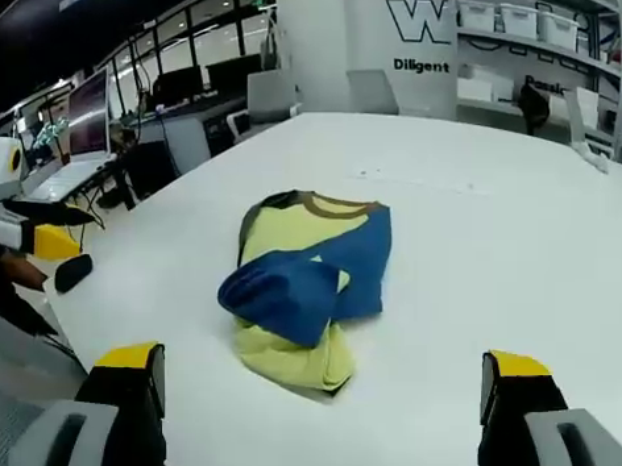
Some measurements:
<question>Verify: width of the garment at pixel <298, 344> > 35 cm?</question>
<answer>nope</answer>
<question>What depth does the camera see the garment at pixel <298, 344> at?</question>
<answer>24.1 cm</answer>
